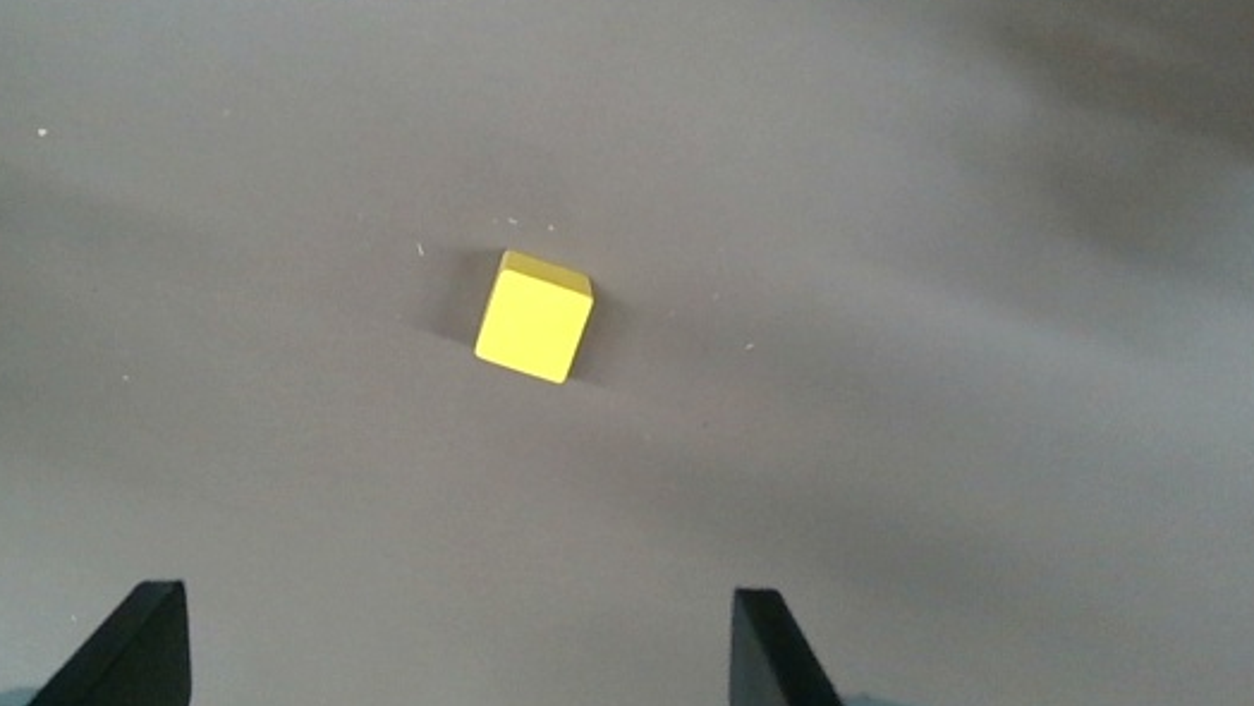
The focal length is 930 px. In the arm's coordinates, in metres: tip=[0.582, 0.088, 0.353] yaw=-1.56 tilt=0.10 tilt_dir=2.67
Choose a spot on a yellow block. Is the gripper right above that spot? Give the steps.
Yellow block: at (542, 300)
Where the gripper would land: (535, 248)
Offset right in the image ≈ 0.005 m
Offset up in the image ≈ -0.018 m
Image right, in the arm's axes = (cos(yaw), sin(yaw)) = (cos(-1.56), sin(-1.56)) = (0.011, -1.000)
Image up, in the arm's axes = (-sin(yaw), cos(yaw)) = (1.000, 0.011)
Move = offset right * image right + offset up * image up = 0.005 * (0.011, -1.000) + (-0.018) * (1.000, 0.011) = (-0.018, -0.005) m
Target = tip + move = (0.582, 0.088) + (-0.018, -0.005) = (0.564, 0.083) m
Distance to move = sqrt((-0.018)^2 + (-0.005)^2) = 0.019 m
Lined up (within 0.02 m)? 0.019 < 0.02, so yes
